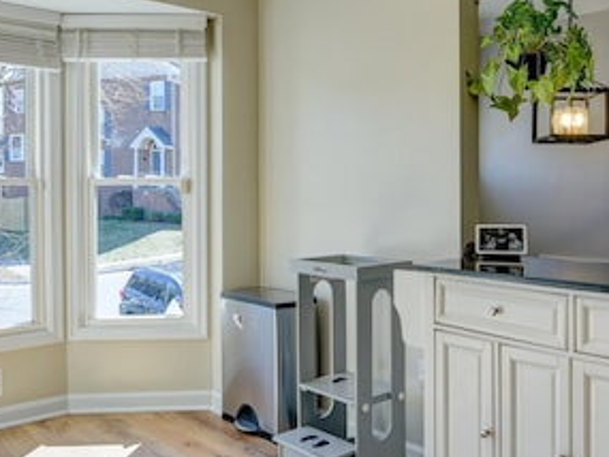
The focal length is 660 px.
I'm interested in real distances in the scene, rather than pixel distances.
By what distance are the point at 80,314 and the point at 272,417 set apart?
1.28m

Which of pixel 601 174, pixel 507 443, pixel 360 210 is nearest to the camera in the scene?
pixel 507 443

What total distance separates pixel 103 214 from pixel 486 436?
245 centimetres

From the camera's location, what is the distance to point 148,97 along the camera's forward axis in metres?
3.76

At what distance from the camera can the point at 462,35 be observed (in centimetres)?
272

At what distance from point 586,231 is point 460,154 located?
2307 millimetres

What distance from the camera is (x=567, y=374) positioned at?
2.04 meters

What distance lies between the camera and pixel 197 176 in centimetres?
378

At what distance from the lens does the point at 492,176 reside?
5.24 meters

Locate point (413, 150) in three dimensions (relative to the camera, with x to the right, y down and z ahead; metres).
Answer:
(0.49, -0.35, 2.94)

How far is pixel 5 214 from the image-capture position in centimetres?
359

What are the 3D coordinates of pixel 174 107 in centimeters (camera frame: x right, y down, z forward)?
(-75, -70, 378)

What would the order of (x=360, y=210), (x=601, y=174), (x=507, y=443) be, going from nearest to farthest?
(x=507, y=443) → (x=360, y=210) → (x=601, y=174)

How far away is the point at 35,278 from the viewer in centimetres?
370

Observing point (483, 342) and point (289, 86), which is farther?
point (289, 86)

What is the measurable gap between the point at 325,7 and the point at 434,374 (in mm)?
1926

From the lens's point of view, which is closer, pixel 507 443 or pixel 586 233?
pixel 507 443

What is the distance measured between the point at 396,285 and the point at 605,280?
2.57 ft

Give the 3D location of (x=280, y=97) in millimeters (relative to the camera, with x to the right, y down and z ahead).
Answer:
(-130, -741, 3661)

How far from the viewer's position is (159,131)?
3781 millimetres

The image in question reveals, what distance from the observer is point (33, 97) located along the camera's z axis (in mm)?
3627

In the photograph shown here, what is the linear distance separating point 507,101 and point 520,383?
103cm
